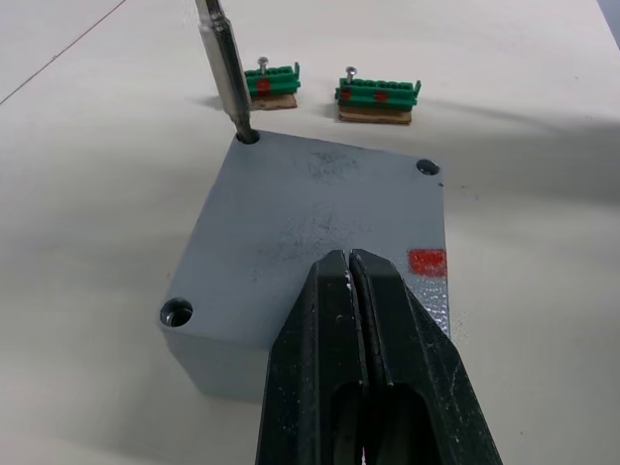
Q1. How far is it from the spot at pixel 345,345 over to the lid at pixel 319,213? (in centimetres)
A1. roughly 5.8 cm

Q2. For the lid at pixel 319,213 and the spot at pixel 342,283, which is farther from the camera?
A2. the lid at pixel 319,213

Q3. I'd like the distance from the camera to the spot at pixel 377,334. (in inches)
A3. roughly 2.6 in

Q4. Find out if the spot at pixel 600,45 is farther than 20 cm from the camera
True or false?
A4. true

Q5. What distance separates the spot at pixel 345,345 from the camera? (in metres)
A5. roughly 0.064 m

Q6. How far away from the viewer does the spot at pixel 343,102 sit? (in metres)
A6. roughly 0.234 m

